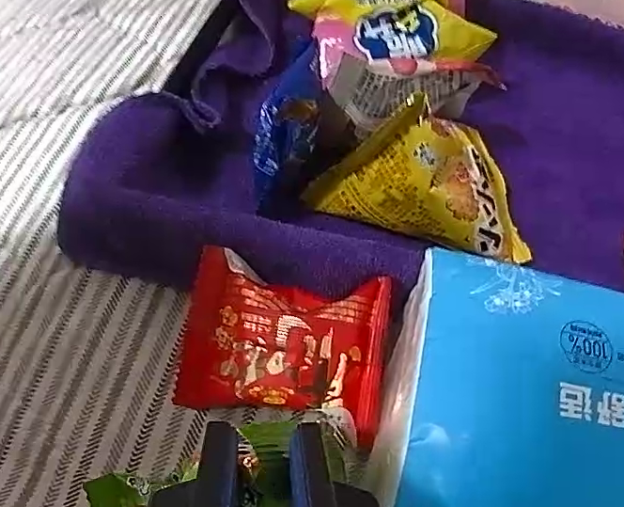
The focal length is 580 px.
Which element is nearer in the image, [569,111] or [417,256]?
[417,256]

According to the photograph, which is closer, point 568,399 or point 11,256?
point 568,399

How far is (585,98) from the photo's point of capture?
0.297 meters

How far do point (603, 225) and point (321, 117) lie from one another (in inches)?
5.43

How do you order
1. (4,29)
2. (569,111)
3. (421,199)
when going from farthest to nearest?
1. (4,29)
2. (569,111)
3. (421,199)

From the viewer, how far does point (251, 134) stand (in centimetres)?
26.3

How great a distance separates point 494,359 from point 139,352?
0.410 feet

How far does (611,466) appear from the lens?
0.409ft

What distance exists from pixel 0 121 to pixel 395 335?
0.233 m

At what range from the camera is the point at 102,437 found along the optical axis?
18.0 centimetres

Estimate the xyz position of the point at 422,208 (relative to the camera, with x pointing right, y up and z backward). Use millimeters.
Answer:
(40, 16, -205)

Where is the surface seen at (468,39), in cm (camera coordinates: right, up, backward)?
(7.5, 10.1, -25.4)

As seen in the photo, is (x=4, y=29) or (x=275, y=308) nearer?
(x=275, y=308)

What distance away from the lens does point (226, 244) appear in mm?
194

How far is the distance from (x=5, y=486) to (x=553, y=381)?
0.575ft

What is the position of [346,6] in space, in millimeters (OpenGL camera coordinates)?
(17, 115, -252)

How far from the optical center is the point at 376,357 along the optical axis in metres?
0.178

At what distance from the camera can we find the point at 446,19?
246mm

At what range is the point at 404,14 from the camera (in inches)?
9.84

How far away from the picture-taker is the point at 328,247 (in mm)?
188

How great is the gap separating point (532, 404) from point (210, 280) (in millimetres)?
111

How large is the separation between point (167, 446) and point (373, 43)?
0.619 feet

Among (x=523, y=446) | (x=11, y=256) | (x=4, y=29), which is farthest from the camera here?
(x=4, y=29)
